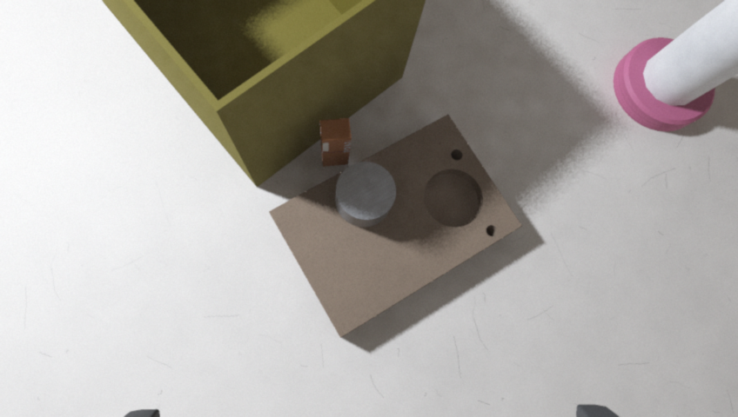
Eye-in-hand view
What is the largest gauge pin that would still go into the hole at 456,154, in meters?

0.010

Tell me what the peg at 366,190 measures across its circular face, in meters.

0.046

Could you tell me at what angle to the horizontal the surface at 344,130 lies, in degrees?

0

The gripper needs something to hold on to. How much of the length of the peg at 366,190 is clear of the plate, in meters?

0.029

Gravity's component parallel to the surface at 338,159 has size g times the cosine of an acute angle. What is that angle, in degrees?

0

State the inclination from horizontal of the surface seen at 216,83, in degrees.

0

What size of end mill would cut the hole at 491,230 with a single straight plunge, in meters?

0.010

